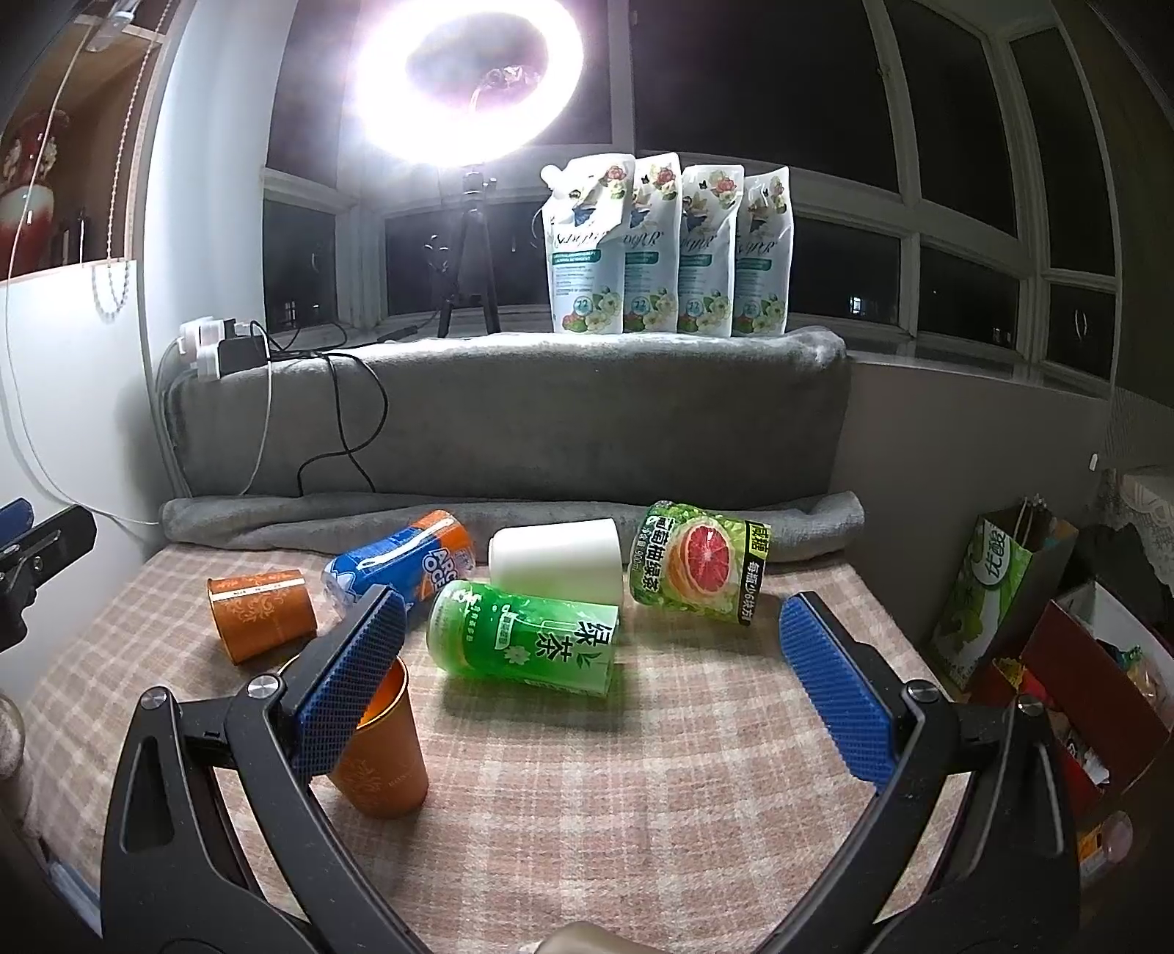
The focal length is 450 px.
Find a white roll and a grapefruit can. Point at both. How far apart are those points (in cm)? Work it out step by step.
White roll: at (556, 561), depth ≈ 31.5 cm
Grapefruit can: at (698, 561), depth ≈ 30.1 cm
Gap in the image plane ≈ 9.9 cm
Depth gap = 31.5 − 30.1 = 1.4 cm
Distance = √(gap in the image plane² + depth gap²) = √(9.9² + 1.4²) = 10.0 cm
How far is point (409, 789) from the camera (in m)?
0.17
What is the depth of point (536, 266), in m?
1.10
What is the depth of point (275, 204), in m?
0.67
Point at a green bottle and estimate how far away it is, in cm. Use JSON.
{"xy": [483, 630], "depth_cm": 25.3}
